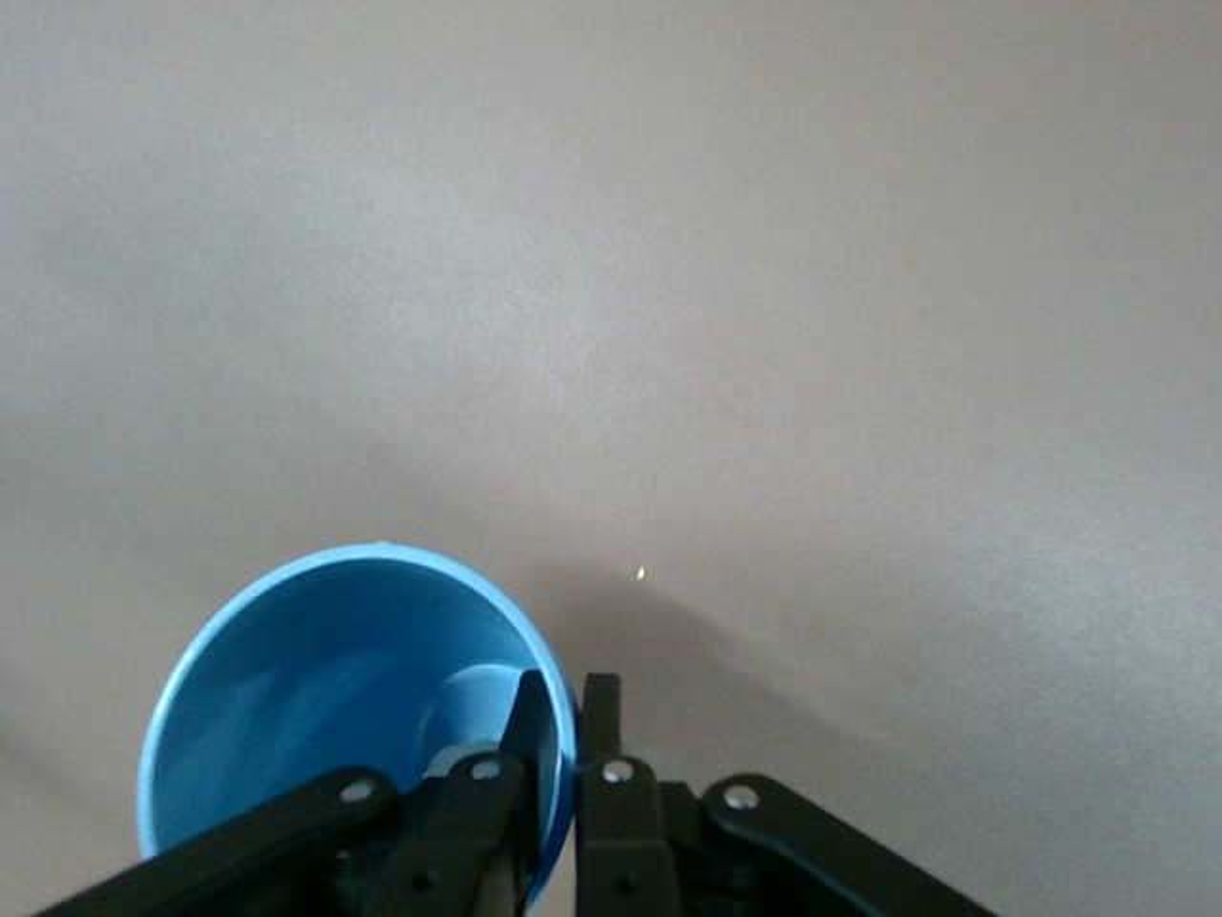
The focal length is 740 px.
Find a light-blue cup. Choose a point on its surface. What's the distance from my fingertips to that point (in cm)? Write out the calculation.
Where the fingertips would meet: pixel (570, 746), depth ~ 16.4 cm
Light-blue cup: pixel (325, 709), depth ~ 17.2 cm
Forward = object depth - fingertip depth = 17.2 - 16.4 = 0.8 cm
Right of the fingertips ~ -5.8 cm
Down from the fingertips ~ -0.6 cm
Straight-line distance = sqrt(forward**2 + right**2 + down**2) = sqrt(0.8**2 + (-5.8)**2 + (-0.6)**2) = 5.9 cm
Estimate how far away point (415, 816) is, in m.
0.115
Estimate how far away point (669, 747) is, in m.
0.234
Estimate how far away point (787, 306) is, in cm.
22.7
